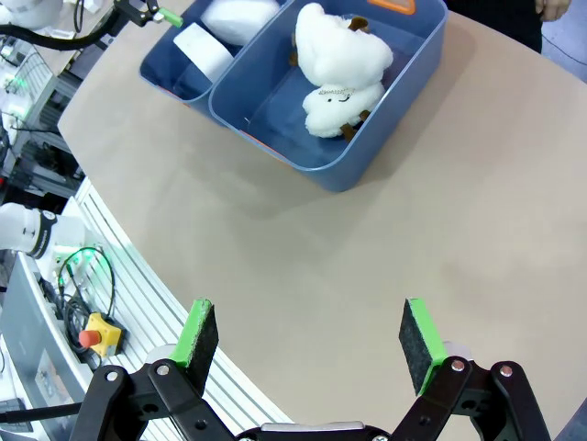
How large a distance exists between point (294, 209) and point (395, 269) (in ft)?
0.48

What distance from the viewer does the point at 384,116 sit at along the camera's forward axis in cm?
33.4

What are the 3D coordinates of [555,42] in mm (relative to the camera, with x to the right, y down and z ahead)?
(1319, -929, 1112)

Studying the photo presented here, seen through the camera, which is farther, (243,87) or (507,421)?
(243,87)

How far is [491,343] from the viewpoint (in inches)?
11.96

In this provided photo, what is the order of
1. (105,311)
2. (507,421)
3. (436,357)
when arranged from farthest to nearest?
(105,311), (436,357), (507,421)

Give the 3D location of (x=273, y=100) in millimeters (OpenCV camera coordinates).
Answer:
(-29, -181, 456)

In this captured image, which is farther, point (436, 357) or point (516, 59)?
point (516, 59)

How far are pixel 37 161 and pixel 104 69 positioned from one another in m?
1.44

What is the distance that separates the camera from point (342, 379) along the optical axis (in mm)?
352

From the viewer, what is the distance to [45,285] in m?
0.82

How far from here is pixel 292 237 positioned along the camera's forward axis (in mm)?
411

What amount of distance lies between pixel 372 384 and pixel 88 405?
12.97 inches

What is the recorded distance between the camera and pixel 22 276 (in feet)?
2.77

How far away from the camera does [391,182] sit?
1.254 feet

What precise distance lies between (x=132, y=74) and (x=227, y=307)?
555 mm

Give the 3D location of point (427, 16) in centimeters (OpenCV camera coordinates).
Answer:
(17.2, -27.0, 34.6)

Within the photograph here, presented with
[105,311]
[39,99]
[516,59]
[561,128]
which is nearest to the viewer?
[561,128]

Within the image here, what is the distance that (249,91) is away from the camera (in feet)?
1.40

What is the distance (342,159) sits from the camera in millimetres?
308

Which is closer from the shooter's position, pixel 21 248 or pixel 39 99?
pixel 21 248

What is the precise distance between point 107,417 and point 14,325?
4.046 ft

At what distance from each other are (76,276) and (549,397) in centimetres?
99.6
